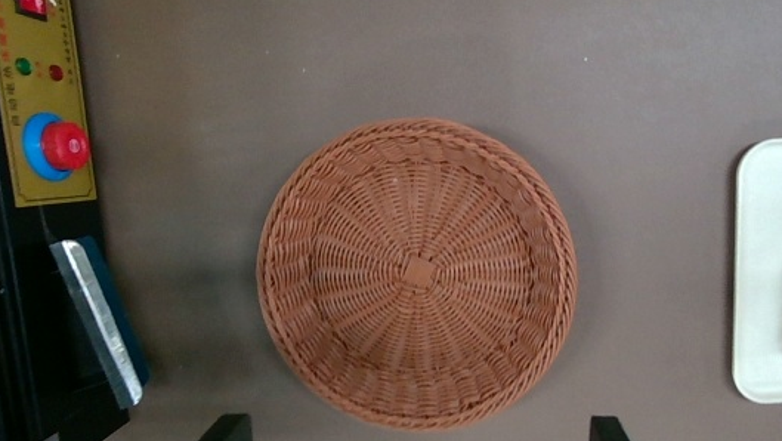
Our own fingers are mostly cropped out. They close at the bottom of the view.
how far forward along the tool axis is the basket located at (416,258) relative to the finger tips

Still 39.4 centimeters.

Which direction and how far sideways to align the fingertips with the basket?

3.6 centimeters left, more or less.

